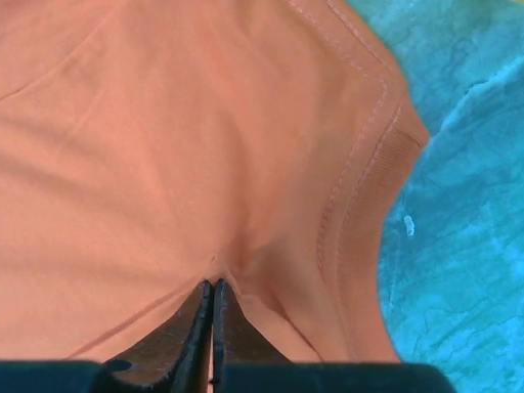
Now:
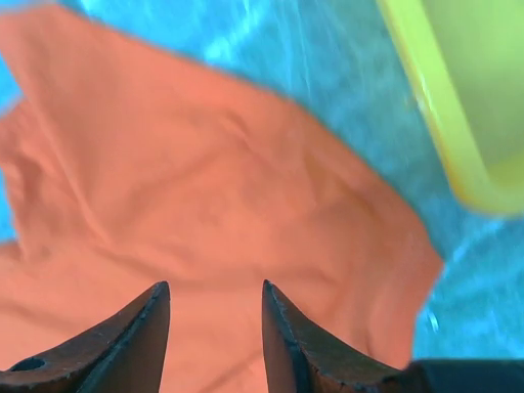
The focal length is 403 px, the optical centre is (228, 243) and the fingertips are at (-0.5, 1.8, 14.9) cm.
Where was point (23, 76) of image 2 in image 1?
out of view
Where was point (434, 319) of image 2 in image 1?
[409, 220]
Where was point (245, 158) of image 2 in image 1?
out of view
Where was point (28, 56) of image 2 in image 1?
out of view
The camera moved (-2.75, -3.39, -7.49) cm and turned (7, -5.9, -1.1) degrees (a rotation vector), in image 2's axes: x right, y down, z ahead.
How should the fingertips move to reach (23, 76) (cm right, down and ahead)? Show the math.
In image 1: out of view, so can't triangulate
Depth by eye ≈ 24.7 cm
Right of the camera ≈ -12.7 cm
Down from the camera ≈ -10.4 cm
From the fingertips = (right, down, depth) - fingertips = (-12.7, -10.4, 24.7) - (-0.5, 1.8, 14.9) = (-12.2, -12.2, 9.8) cm
Would closing now pinch that exact spot? no
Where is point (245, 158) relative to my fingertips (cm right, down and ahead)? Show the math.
In image 1: out of view, so can't triangulate
Depth by eye ≈ 24.2 cm
Right of the camera = (x - centre x) × depth / focal length = (245 - 228) × 24.2 / 403 = 1.0 cm
Down from the camera = (y - centre y) × depth / focal length = (158 - 243) × 24.2 / 403 = -5.1 cm
From the fingertips = (right, down, depth) - fingertips = (1.0, -5.1, 24.2) - (-0.5, 1.8, 14.9) = (1.5, -6.9, 9.3) cm
Would closing now pinch that exact spot? no
